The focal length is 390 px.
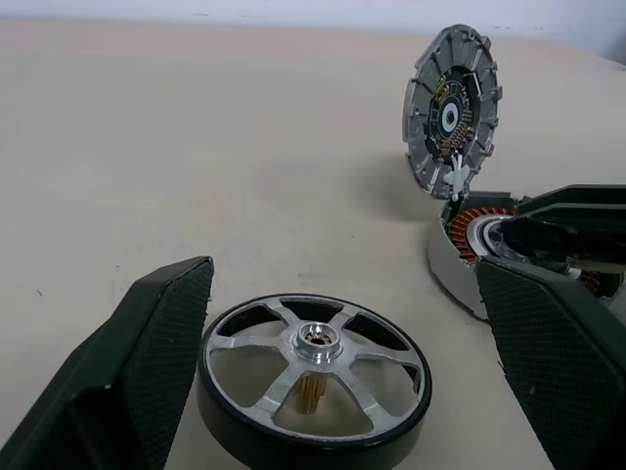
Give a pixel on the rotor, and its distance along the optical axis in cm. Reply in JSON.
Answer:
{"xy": [313, 377], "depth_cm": 13.8}

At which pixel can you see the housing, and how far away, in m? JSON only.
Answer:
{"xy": [465, 251], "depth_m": 0.200}

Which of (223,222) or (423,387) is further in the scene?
(223,222)

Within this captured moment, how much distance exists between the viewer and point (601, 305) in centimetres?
6.9

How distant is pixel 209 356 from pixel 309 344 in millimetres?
34

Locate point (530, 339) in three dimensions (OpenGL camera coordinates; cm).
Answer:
(4.5, -2.0, -7.8)

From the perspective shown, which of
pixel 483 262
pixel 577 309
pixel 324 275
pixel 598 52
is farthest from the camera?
pixel 598 52

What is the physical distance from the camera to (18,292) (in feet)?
0.585

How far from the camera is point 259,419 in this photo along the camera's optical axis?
0.110m

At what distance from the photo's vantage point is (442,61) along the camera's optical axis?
19.4cm

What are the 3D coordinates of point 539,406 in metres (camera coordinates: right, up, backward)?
(0.045, -0.033, -0.076)

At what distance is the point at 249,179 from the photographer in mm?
272

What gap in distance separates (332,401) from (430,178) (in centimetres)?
12.8

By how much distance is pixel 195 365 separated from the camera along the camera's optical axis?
89mm

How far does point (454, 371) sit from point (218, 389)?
0.101 metres

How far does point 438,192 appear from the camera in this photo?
0.216 metres

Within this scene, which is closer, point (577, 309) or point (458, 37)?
point (577, 309)

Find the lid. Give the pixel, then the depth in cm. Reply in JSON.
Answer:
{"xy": [453, 109], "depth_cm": 21.8}

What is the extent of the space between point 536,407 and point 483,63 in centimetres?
20.2

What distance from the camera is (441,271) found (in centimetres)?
20.1
